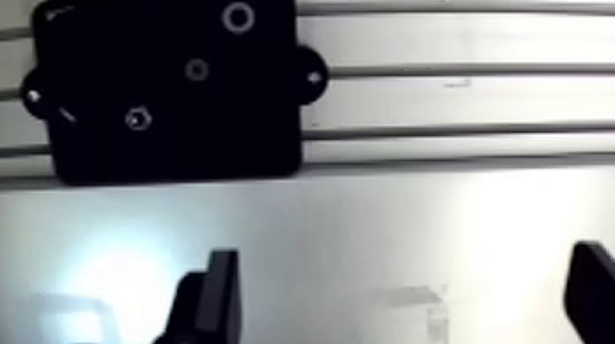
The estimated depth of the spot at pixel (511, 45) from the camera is 51.1 cm.
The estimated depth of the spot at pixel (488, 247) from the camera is 56.6 cm.
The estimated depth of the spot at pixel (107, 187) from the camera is 53.4 cm.
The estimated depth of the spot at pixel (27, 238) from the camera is 55.5 cm.
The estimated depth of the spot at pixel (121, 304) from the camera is 58.1 cm.
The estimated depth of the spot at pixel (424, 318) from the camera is 59.1 cm.
